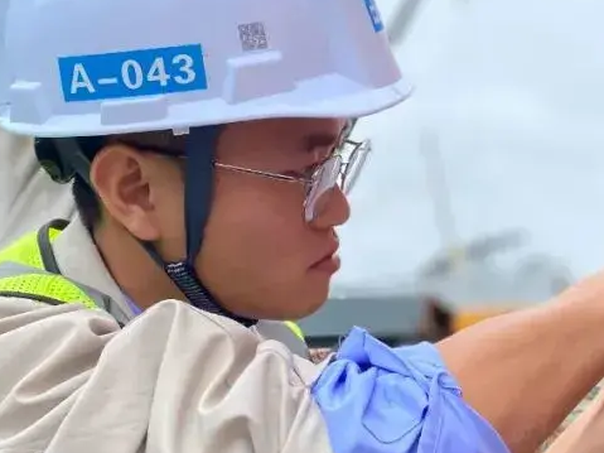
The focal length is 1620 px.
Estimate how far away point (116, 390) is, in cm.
99.4
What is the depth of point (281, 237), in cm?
115.9
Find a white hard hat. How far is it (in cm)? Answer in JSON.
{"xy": [180, 15], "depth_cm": 112.9}
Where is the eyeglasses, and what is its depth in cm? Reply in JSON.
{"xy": [315, 176], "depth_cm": 116.8}
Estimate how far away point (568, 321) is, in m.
1.126
